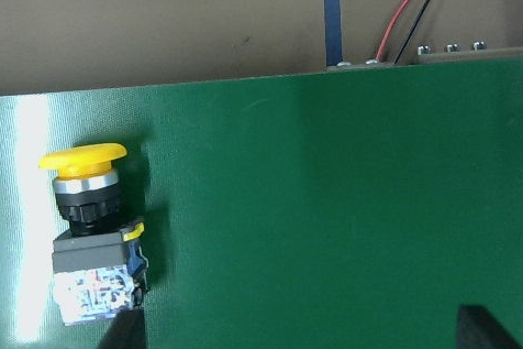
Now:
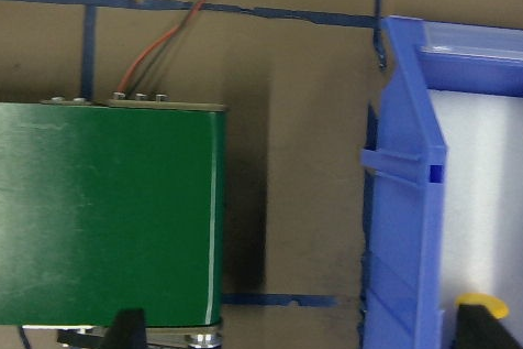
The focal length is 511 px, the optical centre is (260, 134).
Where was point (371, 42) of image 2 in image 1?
out of view
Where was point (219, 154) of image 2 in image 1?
out of view
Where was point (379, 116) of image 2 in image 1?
out of view
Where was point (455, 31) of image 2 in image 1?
out of view
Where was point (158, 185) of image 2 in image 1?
[490, 164]
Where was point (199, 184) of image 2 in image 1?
out of view
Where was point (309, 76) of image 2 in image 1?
out of view
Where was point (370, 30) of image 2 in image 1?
out of view
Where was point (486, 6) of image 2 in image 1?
out of view
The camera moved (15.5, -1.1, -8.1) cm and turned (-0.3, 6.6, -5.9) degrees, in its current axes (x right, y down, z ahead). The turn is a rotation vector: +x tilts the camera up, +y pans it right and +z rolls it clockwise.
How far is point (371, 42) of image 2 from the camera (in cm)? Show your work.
Same point in image 1: out of view, so can't triangulate
Estimated depth: about 43.2 cm
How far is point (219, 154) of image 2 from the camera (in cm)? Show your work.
Same point in image 1: out of view, so can't triangulate
Estimated depth: about 35.7 cm
